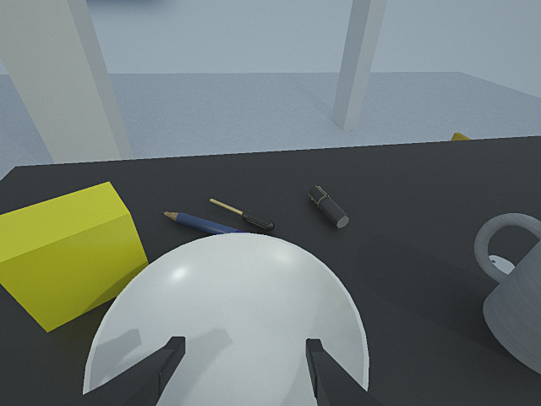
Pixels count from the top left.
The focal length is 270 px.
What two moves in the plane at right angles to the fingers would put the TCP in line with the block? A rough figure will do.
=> 128mm to the left; 46mm up
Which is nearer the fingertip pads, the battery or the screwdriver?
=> the screwdriver
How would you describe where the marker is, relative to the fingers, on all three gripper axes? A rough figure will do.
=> 63mm to the left; 60mm up; 142mm forward
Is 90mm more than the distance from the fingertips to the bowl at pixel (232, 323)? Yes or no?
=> yes
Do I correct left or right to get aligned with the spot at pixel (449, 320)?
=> right
